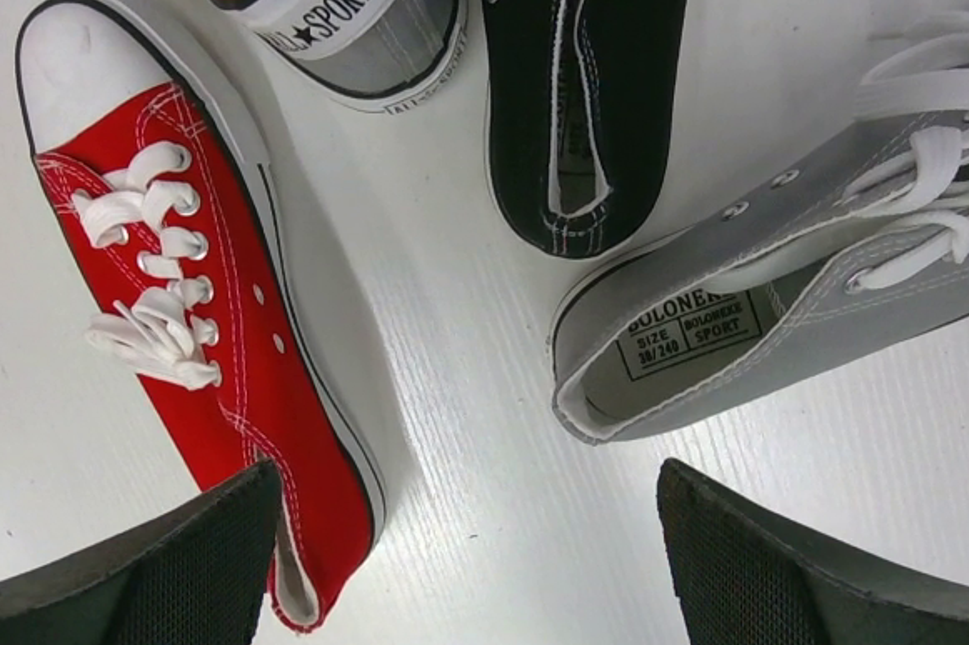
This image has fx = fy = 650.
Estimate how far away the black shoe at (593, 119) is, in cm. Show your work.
Physical size ≈ 5.9 cm
Opposite edges: (489, 119), (669, 119)
Size in the image = 669 - 489 = 180 px
Depth = focal length * physical size / size in the image = 650 * 5.9 / 180 = 21.3 cm
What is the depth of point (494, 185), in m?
0.225
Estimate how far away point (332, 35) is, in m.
0.163
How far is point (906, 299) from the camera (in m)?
0.195
